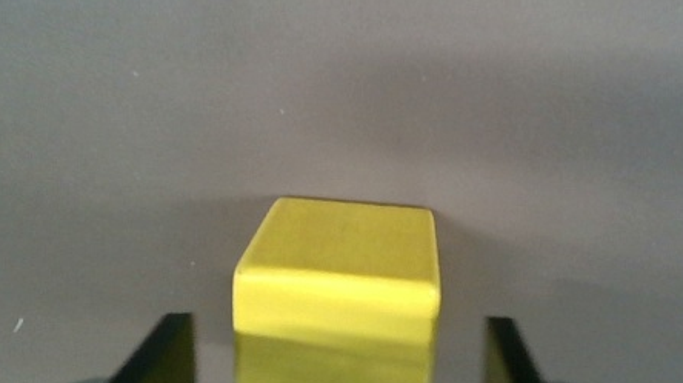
[INFO] wrist frame vert delta from the gripper axis to the yellow block: 14 mm up.
